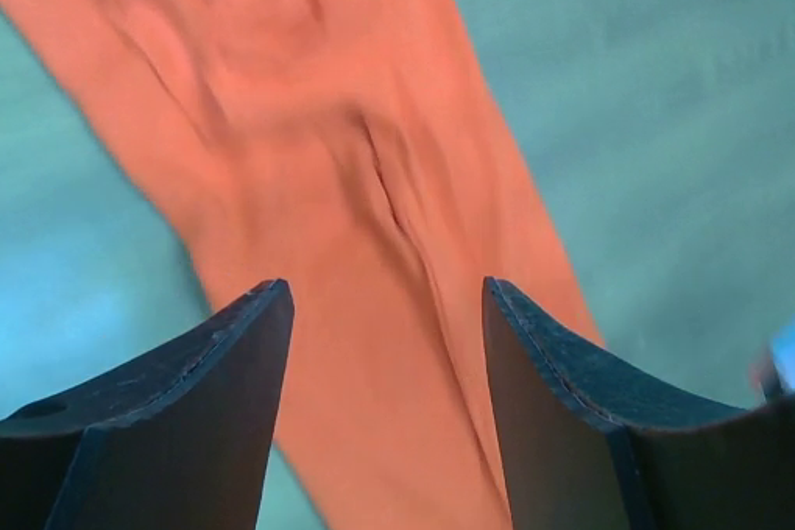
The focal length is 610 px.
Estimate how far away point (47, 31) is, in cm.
28.8
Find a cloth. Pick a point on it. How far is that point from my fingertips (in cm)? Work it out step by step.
Where the fingertips would meet: pixel (385, 288), depth ≈ 14.9 cm
Cloth: pixel (237, 3), depth ≈ 32.2 cm
Ahead = object depth - fingertip depth = 32.2 - 14.9 = 17.3 cm
Right of the fingertips ≈ -8.5 cm
Down from the fingertips ≈ -13.2 cm
Straight-line distance = √(ahead² + right² + down²) = √(17.3² + (-8.5)² + (-13.2)²) = 23.4 cm
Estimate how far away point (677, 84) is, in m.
0.43
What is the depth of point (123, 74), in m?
0.30
